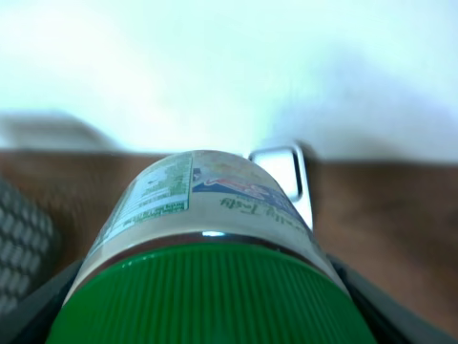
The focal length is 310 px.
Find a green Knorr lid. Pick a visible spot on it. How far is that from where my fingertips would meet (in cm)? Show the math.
Where the fingertips would meet: pixel (200, 284), depth ~ 9.5 cm
Green Knorr lid: pixel (195, 292), depth ~ 5.0 cm
Forward = object depth - fingertip depth = 5.0 - 9.5 = -4.5 cm
Right of the fingertips ~ -0.1 cm
Down from the fingertips ~ -1.5 cm
Total distance = sqrt(forward**2 + right**2 + down**2) = sqrt((-4.5)**2 + (-0.1)**2 + (-1.5)**2) = 4.7 cm
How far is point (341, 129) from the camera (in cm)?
45.5
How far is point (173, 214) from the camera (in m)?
0.067
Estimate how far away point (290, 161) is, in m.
0.443
